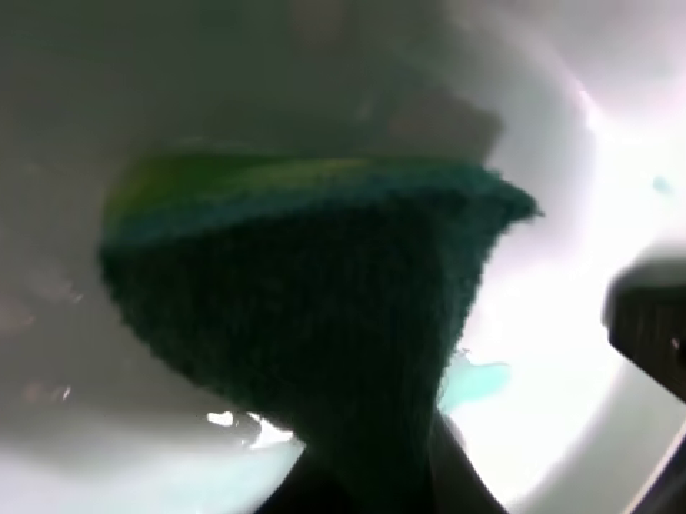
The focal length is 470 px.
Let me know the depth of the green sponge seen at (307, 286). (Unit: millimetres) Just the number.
72
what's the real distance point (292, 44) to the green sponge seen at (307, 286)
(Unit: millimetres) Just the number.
35
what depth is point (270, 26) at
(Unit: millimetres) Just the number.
65
